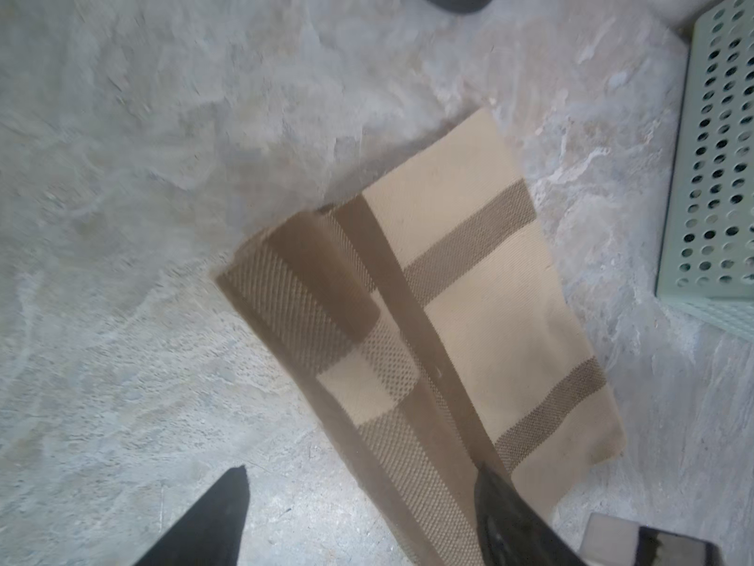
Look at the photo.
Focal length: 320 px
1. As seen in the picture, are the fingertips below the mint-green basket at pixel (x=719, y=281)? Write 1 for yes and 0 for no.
1
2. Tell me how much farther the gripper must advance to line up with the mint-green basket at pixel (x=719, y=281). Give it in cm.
20.1
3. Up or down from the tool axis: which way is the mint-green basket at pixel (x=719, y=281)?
down
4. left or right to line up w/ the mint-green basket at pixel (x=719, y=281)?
right
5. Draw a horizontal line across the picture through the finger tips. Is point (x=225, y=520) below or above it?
below
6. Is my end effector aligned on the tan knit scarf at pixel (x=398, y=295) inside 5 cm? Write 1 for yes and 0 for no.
1
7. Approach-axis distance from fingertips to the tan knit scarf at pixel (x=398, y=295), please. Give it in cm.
13.1
